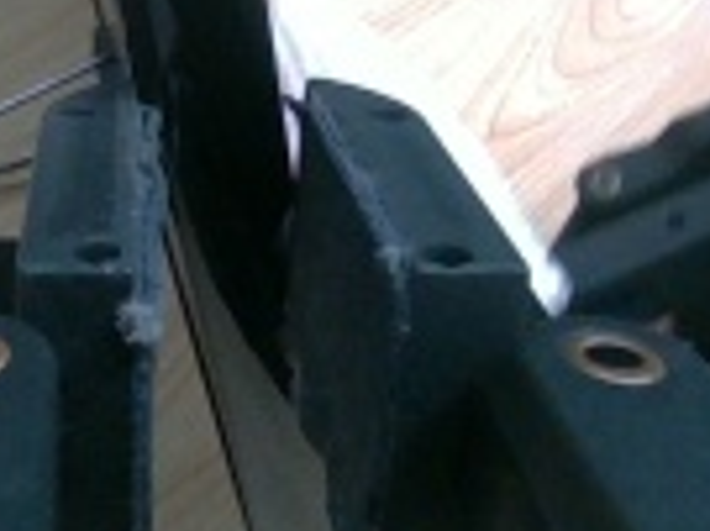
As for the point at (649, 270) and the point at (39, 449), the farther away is the point at (649, 270).
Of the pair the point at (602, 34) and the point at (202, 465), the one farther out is the point at (602, 34).
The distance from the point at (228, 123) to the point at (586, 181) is 5.1 in.
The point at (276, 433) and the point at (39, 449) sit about 2.6 in from each other.
